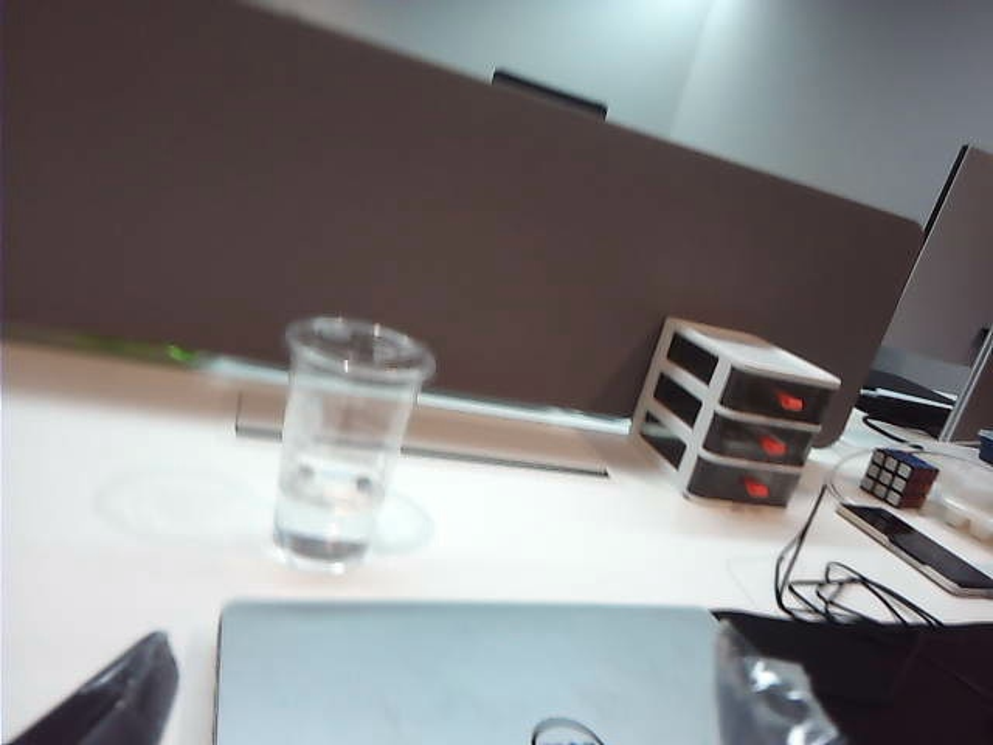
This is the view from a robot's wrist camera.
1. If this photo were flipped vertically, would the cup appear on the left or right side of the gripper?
left
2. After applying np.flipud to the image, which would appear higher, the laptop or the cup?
the laptop
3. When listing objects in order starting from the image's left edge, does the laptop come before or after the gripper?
before
